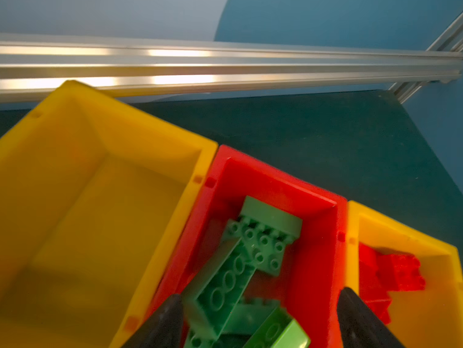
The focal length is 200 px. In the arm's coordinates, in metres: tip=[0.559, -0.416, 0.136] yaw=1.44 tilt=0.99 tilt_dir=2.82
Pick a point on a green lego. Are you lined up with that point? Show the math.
Green lego: pixel (211, 296)
Where the gripper would land if lowered vertically: (230, 303)
Gap right in the image: about -0.015 m
Gap up in the image: about 0.003 m
Image right, in the arm's axes = (cos(yaw), sin(yaw)) = (cos(1.44), sin(1.44)) = (0.130, 0.991)
Image up, in the arm's axes = (-sin(yaw), cos(yaw)) = (-0.991, 0.130)
Move = gap right * image right + gap up * image up = -0.015 * (0.130, 0.991) + 0.003 * (-0.991, 0.130) = (-0.005, -0.014) m
Goal = tip + move = (0.559, -0.416) + (-0.005, -0.014) = (0.554, -0.430) m
Distance to move = sqrt((-0.005)^2 + (-0.014)^2) = 0.015 m
Lined up (within 0.02 m)? 0.015 < 0.02, so yes
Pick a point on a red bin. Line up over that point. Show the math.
Red bin: pixel (307, 287)
Where the gripper would land if lowered vertically: (230, 303)
Gap right in the image: about 0.067 m
Gap up in the image: about 0.010 m
Image right, in the arm's axes = (cos(yaw), sin(yaw)) = (cos(1.44), sin(1.44)) = (0.130, 0.991)
Image up, in the arm's axes = (-sin(yaw), cos(yaw)) = (-0.991, 0.130)
Move = gap right * image right + gap up * image up = 0.067 * (0.130, 0.991) + 0.010 * (-0.991, 0.130) = (-0.001, 0.068) m
Goal = tip + move = (0.559, -0.416) + (-0.001, 0.068) = (0.558, -0.348) m
Distance to move = sqrt((-0.001)^2 + 0.068^2) = 0.068 m
Lined up before moving (within 0.02 m)? 0.068 >= 0.02, so no
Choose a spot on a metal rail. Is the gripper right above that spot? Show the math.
Metal rail: pixel (20, 66)
Where the gripper would land if lowered vertically: (230, 303)
Gap right in the image: about -0.168 m
Gap up in the image: about 0.144 m
Image right, in the arm's axes = (cos(yaw), sin(yaw)) = (cos(1.44), sin(1.44)) = (0.130, 0.991)
Image up, in the arm's axes = (-sin(yaw), cos(yaw)) = (-0.991, 0.130)
Move = gap right * image right + gap up * image up = -0.168 * (0.130, 0.991) + 0.144 * (-0.991, 0.130) = (-0.165, -0.148) m
Goal = tip + move = (0.559, -0.416) + (-0.165, -0.148) = (0.394, -0.564) m
Distance to move = sqrt((-0.165)^2 + (-0.148)^2) = 0.222 m
Lined up (within 0.02 m)? 0.222 >= 0.02, so no
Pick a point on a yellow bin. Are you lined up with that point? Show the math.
Yellow bin: pixel (85, 186)
Where the gripper would land if lowered vertically: (230, 303)
Gap right in the image: about -0.132 m
Gap up in the image: about 0.088 m
Image right, in the arm's axes = (cos(yaw), sin(yaw)) = (cos(1.44), sin(1.44)) = (0.130, 0.991)
Image up, in the arm's axes = (-sin(yaw), cos(yaw)) = (-0.991, 0.130)
Move = gap right * image right + gap up * image up = -0.132 * (0.130, 0.991) + 0.088 * (-0.991, 0.130) = (-0.104, -0.119) m
Goal = tip + move = (0.559, -0.416) + (-0.104, -0.119) = (0.455, -0.535) m
Distance to move = sqrt((-0.104)^2 + (-0.119)^2) = 0.158 m
Lined up (within 0.02 m)? 0.158 >= 0.02, so no
